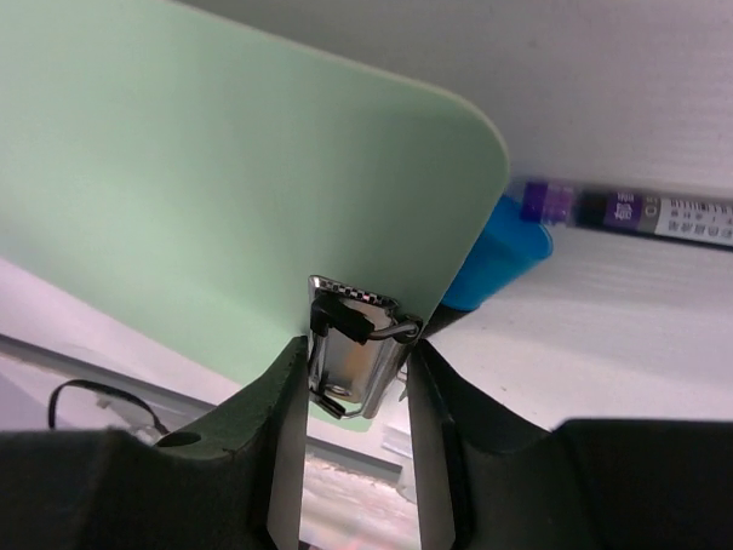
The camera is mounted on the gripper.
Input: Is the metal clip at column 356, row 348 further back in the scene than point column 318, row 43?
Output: Yep
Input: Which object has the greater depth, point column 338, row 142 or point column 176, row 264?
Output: Point column 176, row 264
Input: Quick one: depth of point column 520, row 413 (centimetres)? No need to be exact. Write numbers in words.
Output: Twenty centimetres
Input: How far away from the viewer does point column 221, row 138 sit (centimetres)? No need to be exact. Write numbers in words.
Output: Fourteen centimetres
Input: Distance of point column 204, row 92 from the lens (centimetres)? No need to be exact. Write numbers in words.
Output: Thirteen centimetres
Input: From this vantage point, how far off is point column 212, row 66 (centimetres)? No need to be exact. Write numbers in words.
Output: Twelve centimetres
